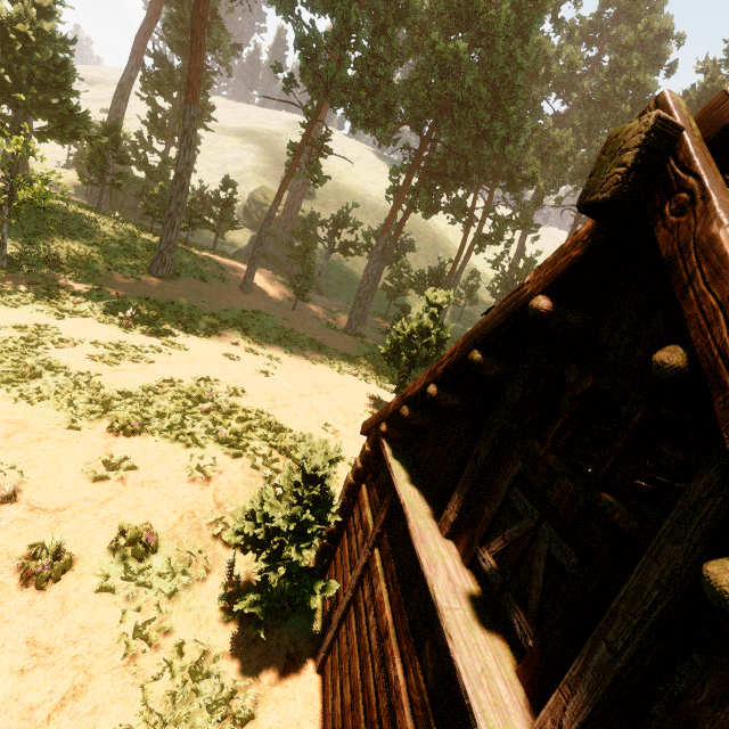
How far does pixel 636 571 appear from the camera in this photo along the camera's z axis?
2221 mm

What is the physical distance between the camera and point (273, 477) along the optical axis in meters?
8.99

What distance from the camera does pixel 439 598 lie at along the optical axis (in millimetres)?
3424

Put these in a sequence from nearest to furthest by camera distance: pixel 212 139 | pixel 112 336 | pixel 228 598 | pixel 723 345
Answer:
1. pixel 723 345
2. pixel 228 598
3. pixel 112 336
4. pixel 212 139

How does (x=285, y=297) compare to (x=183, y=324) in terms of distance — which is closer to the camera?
(x=183, y=324)

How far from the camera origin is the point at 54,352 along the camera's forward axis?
10.9 meters

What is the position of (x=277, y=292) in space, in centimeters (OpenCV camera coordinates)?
(-687, -570, 2873)

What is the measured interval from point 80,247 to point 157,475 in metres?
17.9

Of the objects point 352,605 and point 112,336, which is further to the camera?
point 112,336

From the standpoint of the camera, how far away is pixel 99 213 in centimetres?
2539

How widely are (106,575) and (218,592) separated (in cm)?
182

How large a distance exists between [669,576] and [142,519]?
7.59m

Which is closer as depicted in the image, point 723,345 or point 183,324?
point 723,345

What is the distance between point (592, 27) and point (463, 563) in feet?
184

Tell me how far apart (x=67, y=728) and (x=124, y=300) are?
16.8 meters

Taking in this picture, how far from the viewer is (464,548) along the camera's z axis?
410 cm

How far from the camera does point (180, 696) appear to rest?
4.94 m

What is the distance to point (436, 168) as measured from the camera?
26.7 m

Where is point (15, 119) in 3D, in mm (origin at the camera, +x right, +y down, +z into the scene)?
(-17525, -12322, 18297)

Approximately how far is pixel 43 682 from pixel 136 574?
1.52 metres

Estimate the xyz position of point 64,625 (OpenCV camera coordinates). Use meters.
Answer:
(-4.15, 3.61, 5.04)

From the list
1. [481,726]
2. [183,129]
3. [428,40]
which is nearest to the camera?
[481,726]

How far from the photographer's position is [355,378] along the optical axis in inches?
822
